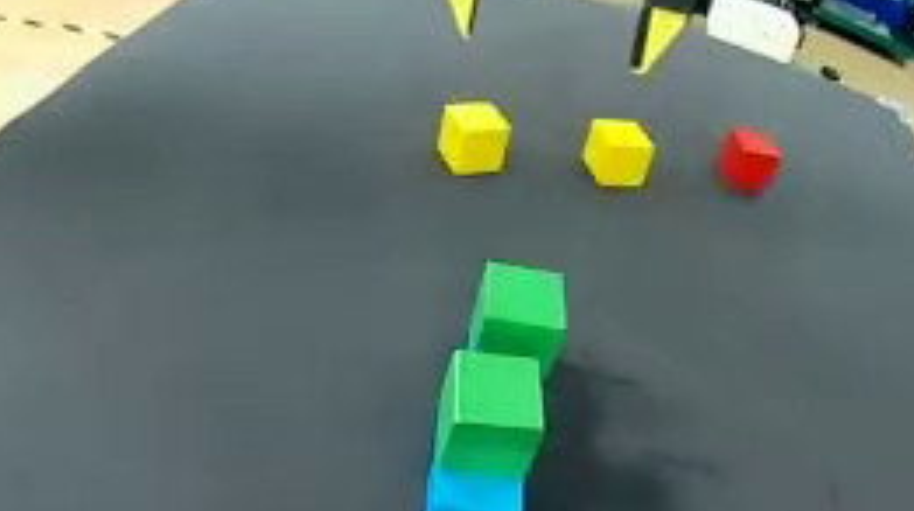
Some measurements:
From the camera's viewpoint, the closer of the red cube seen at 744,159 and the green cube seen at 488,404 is the green cube.
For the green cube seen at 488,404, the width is 1.3 in.
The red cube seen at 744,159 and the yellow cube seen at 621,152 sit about 3.9 in from each other.
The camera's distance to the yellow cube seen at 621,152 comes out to 17.0 in.
